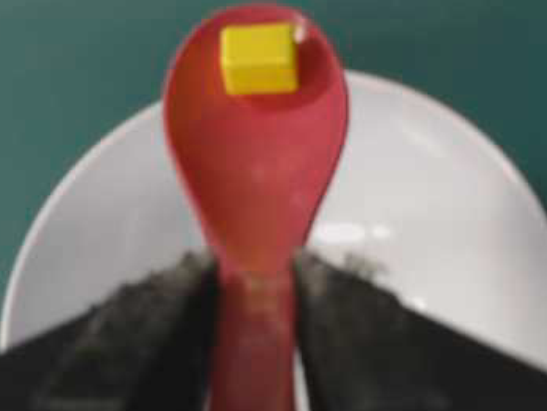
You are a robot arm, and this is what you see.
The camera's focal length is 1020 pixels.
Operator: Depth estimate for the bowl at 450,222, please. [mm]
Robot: 286
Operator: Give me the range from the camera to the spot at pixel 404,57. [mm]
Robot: 361
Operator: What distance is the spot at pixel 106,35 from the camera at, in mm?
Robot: 382
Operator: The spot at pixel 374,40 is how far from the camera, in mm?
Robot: 366
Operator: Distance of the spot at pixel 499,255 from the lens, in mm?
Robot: 269
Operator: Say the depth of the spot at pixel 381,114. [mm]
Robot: 296
